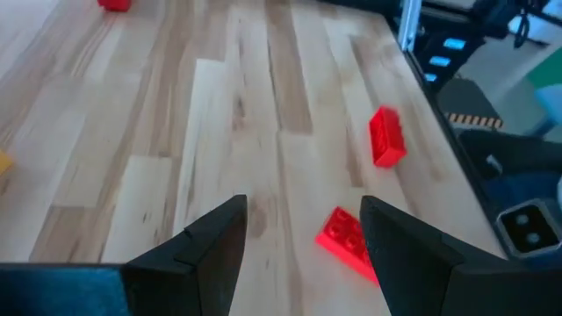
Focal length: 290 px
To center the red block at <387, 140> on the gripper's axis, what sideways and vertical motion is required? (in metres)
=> Shift 0.095 metres right and 0.023 metres down.
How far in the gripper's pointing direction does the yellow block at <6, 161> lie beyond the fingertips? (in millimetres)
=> I'd say 101 millimetres.
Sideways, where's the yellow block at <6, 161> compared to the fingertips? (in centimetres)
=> Estimate: 21.8 centimetres left.
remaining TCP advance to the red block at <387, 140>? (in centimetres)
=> 18.2 centimetres from the fingertips.
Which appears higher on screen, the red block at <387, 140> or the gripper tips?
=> The red block at <387, 140> is higher in the photo.
